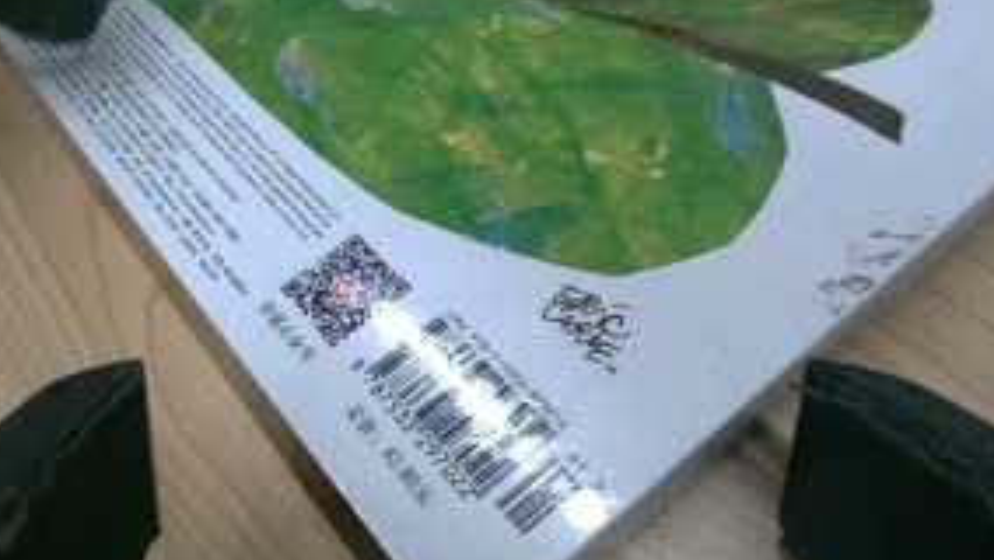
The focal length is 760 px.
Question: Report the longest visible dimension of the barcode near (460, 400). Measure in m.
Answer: Approx. 0.026 m.

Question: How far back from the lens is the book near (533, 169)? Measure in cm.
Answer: Approx. 10.3 cm.

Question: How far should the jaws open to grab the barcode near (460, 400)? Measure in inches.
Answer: Approx. 0.6 in.

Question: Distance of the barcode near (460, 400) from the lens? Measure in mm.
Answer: Approx. 89 mm.

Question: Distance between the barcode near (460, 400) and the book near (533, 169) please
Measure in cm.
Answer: Approx. 3.5 cm.

